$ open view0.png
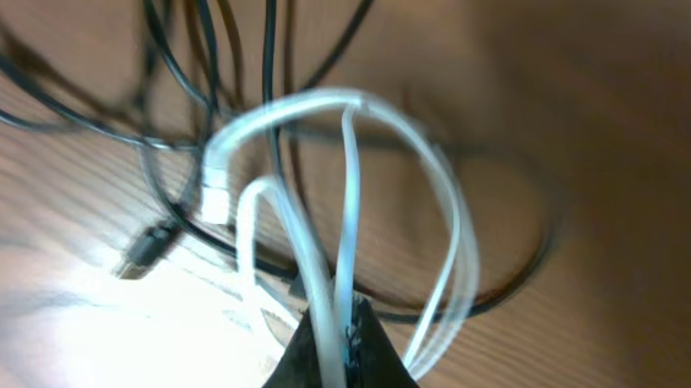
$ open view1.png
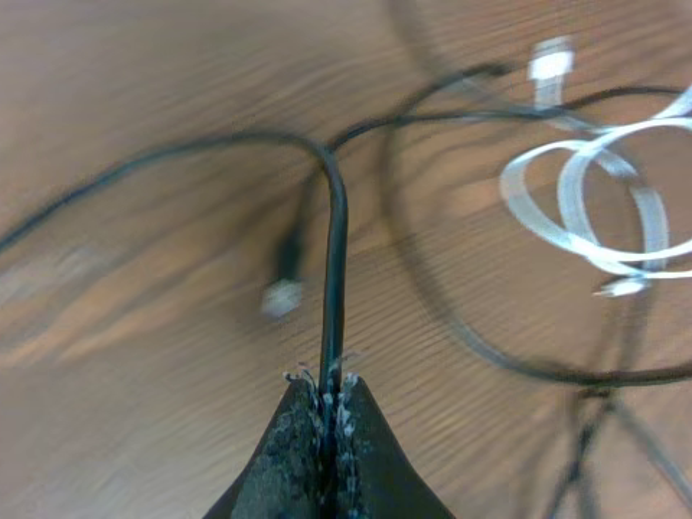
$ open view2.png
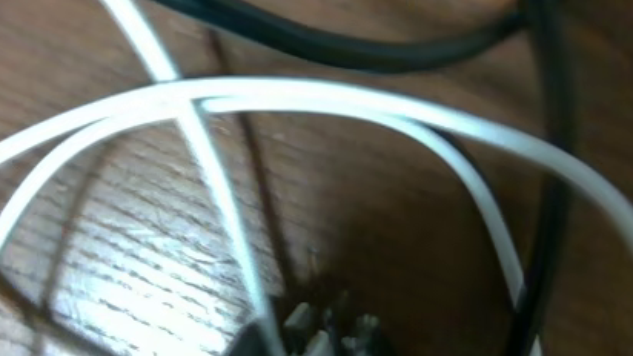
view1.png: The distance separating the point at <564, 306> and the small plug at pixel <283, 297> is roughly 17.0 centimetres.
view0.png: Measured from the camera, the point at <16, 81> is 18.0 centimetres away.
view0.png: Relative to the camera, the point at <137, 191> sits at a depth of 18.7 centimetres.
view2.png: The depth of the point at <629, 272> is 9.5 centimetres.
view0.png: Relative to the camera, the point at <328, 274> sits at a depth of 19.2 centimetres.
